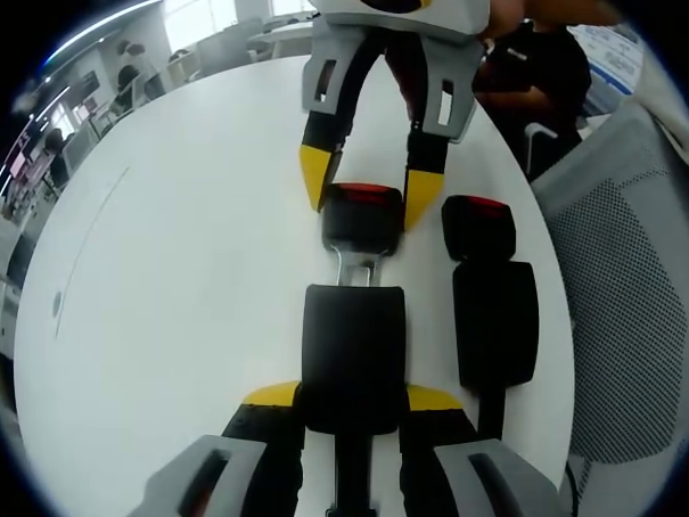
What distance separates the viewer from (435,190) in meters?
0.136

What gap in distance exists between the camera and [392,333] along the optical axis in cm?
10.7

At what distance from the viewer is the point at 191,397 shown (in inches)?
4.36

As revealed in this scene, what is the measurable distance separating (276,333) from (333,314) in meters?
0.044

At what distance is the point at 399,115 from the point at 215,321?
0.280 metres

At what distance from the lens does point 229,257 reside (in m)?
0.157

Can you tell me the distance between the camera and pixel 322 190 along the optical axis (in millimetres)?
157

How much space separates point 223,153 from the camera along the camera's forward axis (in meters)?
0.218

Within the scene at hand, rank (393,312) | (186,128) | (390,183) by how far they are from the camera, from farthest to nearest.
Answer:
(186,128) → (390,183) → (393,312)

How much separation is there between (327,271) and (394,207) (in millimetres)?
59

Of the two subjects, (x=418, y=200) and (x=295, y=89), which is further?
(x=295, y=89)

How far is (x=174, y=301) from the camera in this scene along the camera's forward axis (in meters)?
0.141

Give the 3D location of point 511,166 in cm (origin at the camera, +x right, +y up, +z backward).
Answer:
(18.9, 10.7, -21.3)

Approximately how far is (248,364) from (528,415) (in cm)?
18.6

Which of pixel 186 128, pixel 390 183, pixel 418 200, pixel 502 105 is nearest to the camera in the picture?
pixel 418 200

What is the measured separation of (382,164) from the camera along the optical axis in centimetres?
20.0

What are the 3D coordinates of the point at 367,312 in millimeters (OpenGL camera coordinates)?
(11, -25, -111)

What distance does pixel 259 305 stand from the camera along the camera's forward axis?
14.1 cm

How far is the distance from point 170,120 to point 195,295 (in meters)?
0.377

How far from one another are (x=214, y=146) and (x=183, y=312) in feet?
0.628

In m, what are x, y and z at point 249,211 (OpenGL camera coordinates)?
(-0.074, 0.037, -0.177)

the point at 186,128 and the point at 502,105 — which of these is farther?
the point at 502,105
